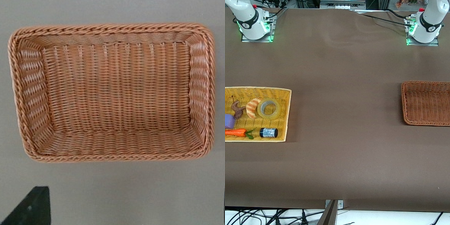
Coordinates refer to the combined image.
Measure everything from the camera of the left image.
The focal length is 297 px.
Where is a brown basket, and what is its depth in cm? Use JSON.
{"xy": [112, 27], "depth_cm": 48.3}
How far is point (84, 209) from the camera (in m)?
0.626
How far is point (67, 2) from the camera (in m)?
0.529
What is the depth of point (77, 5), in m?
0.531
